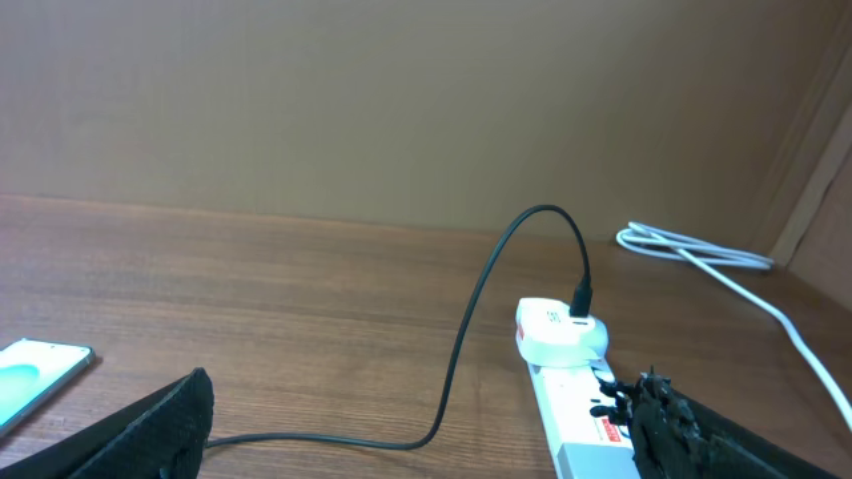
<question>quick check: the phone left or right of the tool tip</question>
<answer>left</answer>
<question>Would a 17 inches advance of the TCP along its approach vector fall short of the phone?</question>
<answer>no</answer>
